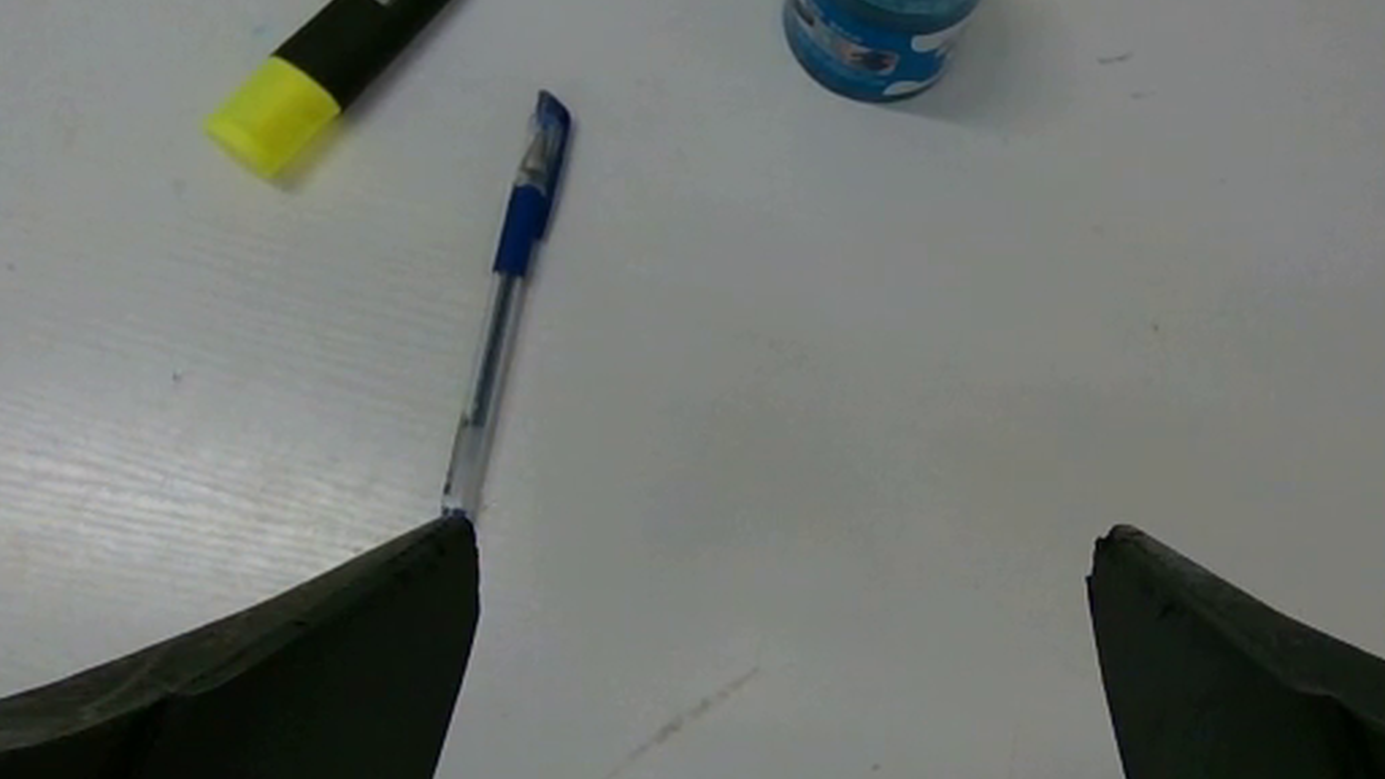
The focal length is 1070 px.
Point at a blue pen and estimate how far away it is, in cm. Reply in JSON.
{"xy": [531, 206], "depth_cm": 33.8}
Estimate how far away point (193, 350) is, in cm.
31.7
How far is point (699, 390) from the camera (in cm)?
33.9
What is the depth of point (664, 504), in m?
0.328
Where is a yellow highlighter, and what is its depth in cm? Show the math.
Location: (320, 71)
Opposite edges: (316, 18), (374, 75)
Size in the image = sqrt((374 - 316)**2 + (75 - 18)**2) = 81 px
Actual size ~ 2.5 cm
Depth = focal length * actual size / size in the image = 1070 * 2.5 / 81 = 33.0 cm
